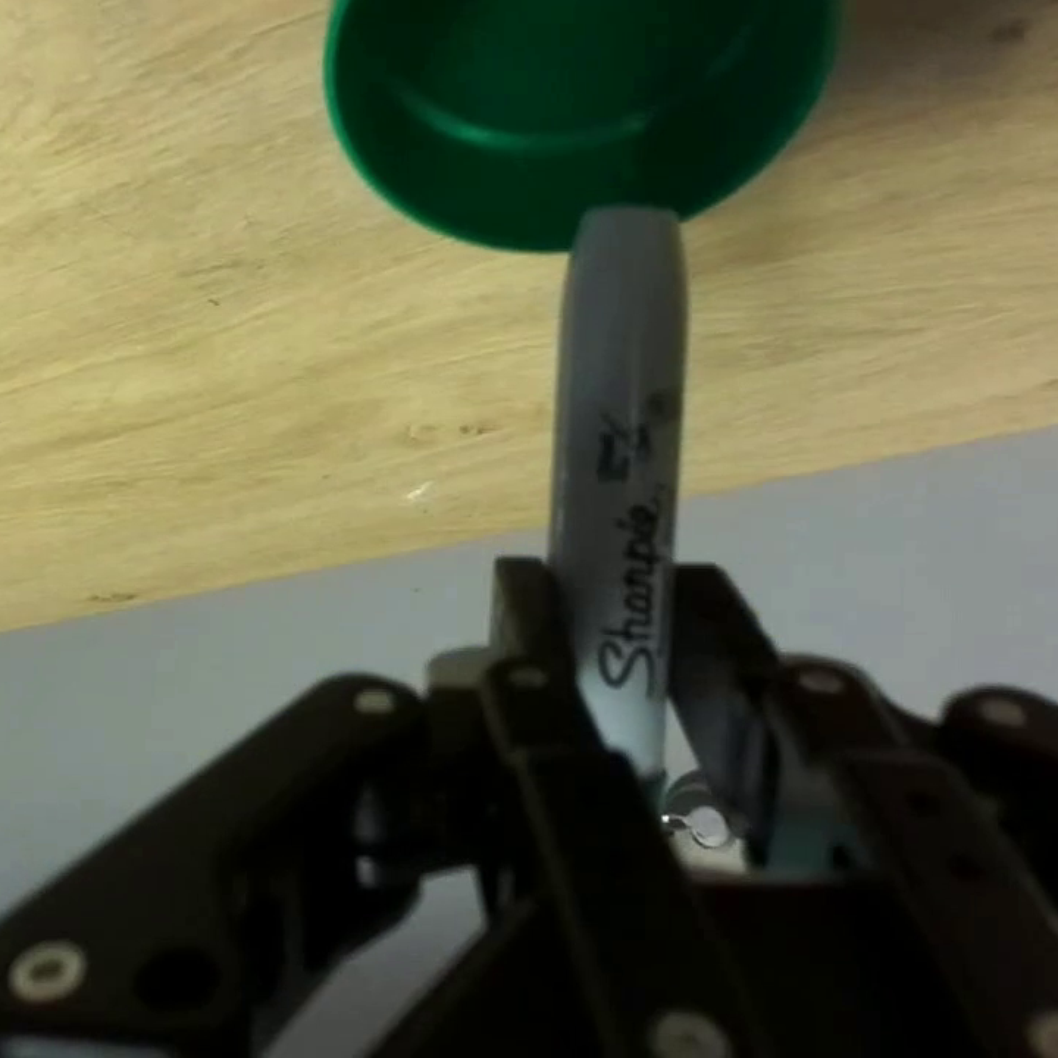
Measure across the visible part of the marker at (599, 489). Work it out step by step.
Actual size ≈ 1.8 cm
Opposite edges: (552, 487), (677, 494)
Apparent size = sqrt((677 - 552)^2 + (494 - 487)^2) = 125 px
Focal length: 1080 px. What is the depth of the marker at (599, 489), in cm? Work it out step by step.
Depth = focal length * actual size / apparent size = 1080 * 1.8 / 125 = 15.6 cm
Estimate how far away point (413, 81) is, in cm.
17.8
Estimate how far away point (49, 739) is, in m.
1.09
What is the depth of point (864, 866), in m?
0.09
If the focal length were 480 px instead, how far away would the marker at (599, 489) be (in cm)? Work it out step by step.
Depth = focal length * actual size / apparent size = 480 * 1.8 / 125 = 6.9 cm
